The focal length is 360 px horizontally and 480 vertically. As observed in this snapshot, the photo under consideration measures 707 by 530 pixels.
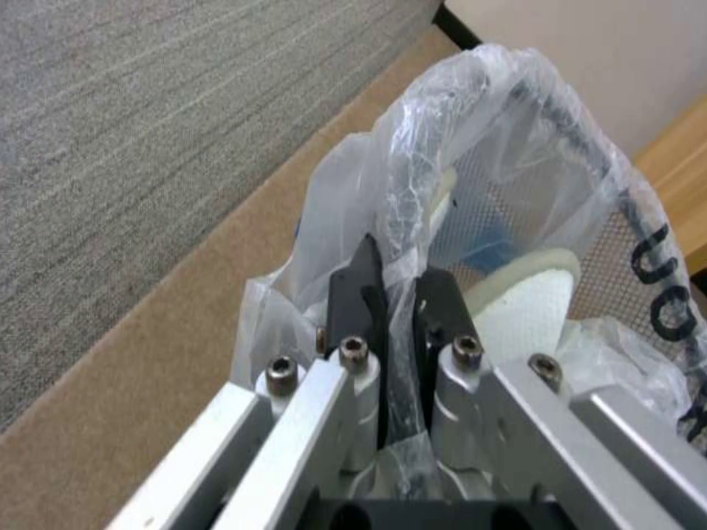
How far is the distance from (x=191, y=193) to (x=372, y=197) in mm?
501

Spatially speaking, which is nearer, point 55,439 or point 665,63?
point 55,439

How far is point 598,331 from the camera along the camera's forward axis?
203mm

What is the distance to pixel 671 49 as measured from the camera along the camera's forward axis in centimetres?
85.3

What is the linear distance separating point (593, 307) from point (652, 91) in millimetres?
984

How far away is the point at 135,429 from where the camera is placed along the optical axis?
0.407 m

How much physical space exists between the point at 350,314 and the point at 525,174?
0.131 metres

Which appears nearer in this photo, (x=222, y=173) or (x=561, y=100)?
(x=561, y=100)

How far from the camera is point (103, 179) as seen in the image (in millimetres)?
517

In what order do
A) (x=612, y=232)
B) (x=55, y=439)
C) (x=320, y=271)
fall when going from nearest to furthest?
(x=320, y=271) → (x=612, y=232) → (x=55, y=439)

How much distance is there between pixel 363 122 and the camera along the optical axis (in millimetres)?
788

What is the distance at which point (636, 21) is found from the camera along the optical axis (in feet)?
2.852

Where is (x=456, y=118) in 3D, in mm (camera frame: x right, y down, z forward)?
(37, -39, 130)

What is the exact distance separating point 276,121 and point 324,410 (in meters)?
0.673

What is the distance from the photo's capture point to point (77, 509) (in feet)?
1.184

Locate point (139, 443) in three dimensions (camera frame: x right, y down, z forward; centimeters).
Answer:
(-24.1, 15.1, 40.4)

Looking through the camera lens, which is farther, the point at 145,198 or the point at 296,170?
the point at 296,170

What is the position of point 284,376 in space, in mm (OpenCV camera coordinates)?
(-17, 21, 91)

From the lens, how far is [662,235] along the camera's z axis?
0.644 ft

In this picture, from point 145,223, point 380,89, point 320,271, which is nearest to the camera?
point 320,271

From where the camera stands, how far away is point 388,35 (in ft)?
3.234

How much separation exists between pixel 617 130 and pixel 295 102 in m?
0.877

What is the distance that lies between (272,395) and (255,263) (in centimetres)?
48.2
